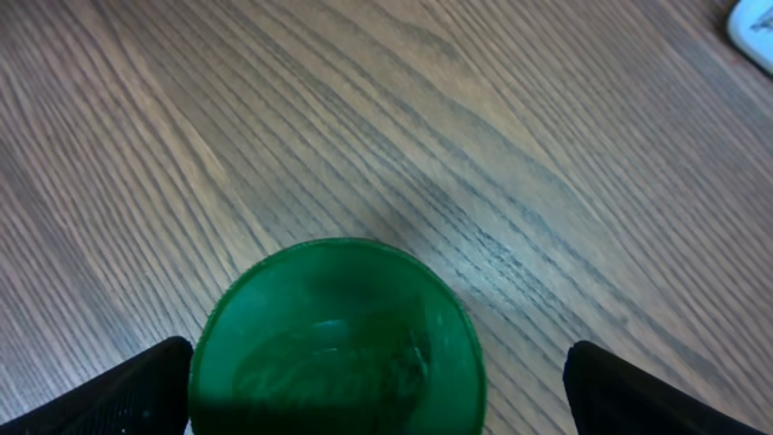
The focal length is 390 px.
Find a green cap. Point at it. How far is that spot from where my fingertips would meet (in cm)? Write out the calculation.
Where the fingertips would meet: pixel (382, 359), depth ≈ 9.5 cm
Green cap: pixel (336, 354), depth ≈ 8.3 cm
Forward = object depth - fingertip depth = 8.3 - 9.5 = -1.2 cm
Right of the fingertips ≈ -1.0 cm
Down from the fingertips ≈ -0.5 cm
Total distance = sqrt(forward^2 + right^2 + down^2) = sqrt((-1.2)^2 + (-1.0)^2 + (-0.5)^2) = 1.6 cm
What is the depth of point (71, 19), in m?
0.186
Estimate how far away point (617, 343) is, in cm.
16.6
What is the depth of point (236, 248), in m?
0.172
